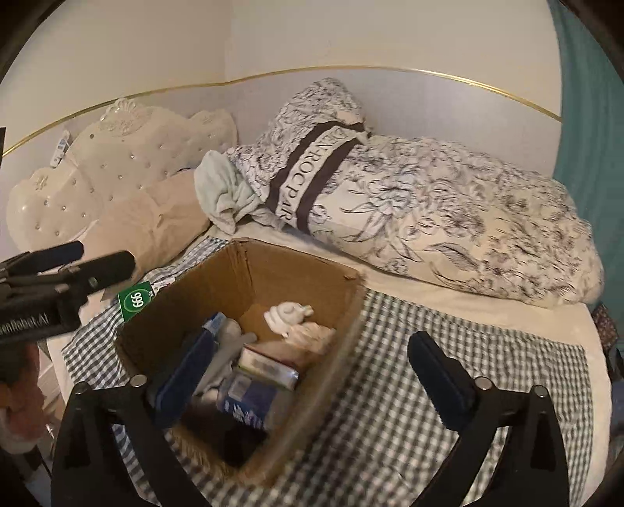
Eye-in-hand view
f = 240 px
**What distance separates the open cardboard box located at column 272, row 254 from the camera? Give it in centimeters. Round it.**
37 centimeters.

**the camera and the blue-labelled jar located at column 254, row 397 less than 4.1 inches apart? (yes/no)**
No.

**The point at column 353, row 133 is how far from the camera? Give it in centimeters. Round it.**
64 centimeters.

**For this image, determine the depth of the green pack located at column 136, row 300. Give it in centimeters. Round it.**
35 centimeters.

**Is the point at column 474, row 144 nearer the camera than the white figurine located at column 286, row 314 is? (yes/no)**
No.

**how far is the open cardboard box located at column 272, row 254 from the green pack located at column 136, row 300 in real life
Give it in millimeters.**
273 millimeters.

